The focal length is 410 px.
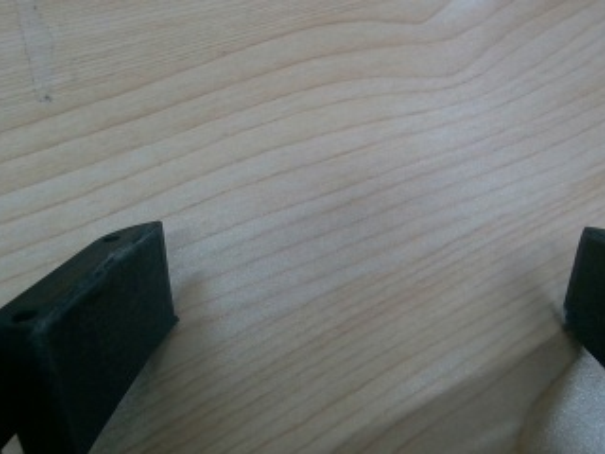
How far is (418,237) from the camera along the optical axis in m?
0.10

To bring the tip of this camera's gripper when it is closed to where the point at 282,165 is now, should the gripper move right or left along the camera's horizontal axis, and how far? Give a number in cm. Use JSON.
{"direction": "left", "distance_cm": 2.2}

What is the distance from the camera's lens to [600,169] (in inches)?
4.30

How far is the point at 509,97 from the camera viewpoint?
0.398ft

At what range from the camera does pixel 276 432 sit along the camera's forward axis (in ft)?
0.28

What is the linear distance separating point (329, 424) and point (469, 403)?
0.101 ft

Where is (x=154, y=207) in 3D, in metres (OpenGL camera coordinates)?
(-0.039, 0.005, -0.112)

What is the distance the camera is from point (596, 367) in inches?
3.46

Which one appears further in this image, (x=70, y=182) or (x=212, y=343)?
(x=70, y=182)

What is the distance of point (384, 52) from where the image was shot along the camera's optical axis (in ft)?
0.43

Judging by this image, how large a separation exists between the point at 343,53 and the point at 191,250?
0.08m

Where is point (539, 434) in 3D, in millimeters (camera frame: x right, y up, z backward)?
(50, -44, -83)

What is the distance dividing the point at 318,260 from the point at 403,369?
0.107 feet

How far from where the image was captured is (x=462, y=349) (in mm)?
92

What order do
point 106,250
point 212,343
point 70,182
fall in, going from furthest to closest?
point 70,182, point 212,343, point 106,250

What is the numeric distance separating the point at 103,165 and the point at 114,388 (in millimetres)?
70

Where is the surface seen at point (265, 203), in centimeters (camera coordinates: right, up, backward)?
(-1.0, 0.6, -11.0)

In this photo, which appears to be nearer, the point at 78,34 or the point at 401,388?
the point at 401,388

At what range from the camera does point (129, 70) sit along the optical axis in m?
0.13

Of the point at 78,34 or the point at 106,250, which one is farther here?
the point at 78,34

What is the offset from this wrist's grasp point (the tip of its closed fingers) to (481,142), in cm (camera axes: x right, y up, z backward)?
(3.4, 3.2, -0.2)

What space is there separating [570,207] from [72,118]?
0.14m

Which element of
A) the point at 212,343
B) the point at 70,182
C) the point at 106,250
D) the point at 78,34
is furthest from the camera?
the point at 78,34

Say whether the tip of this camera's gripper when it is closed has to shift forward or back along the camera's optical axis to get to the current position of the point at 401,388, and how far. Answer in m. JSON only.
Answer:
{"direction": "back", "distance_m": 0.024}

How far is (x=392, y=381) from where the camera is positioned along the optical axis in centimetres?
9.0

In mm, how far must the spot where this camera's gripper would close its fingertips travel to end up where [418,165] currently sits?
29

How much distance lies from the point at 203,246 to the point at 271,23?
0.269 ft
